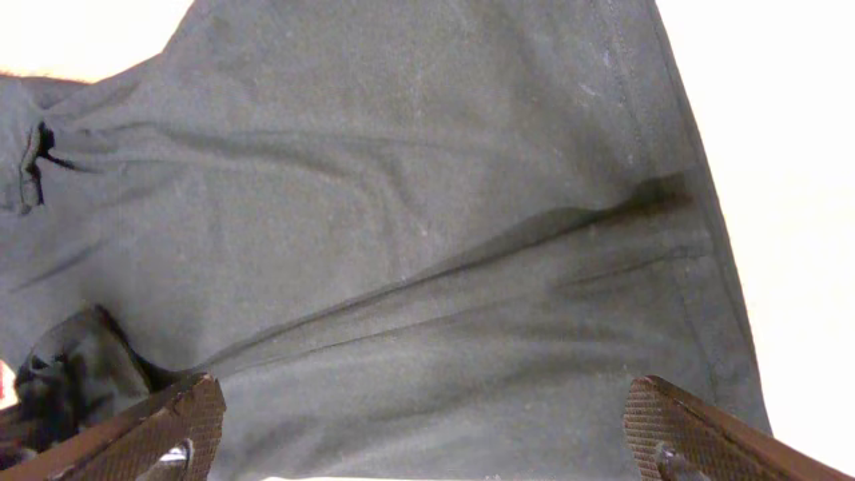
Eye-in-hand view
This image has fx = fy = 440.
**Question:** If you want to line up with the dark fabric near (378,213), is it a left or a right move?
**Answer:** From what I can see, left.

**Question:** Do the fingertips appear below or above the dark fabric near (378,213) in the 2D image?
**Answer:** The fingertips appear below the dark fabric near (378,213) in the 2D image.

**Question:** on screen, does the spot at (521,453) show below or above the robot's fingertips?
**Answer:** The spot at (521,453) appears below the robot's fingertips in the camera image.

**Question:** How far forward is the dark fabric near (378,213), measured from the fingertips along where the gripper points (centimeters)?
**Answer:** 16.0 cm.

